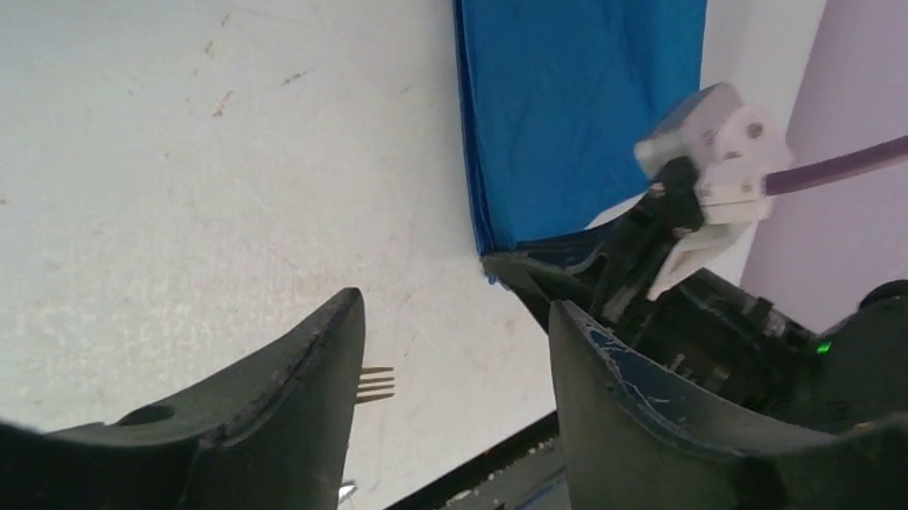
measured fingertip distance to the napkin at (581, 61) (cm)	26.2
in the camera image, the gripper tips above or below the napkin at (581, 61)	below
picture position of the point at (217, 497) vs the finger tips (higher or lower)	lower
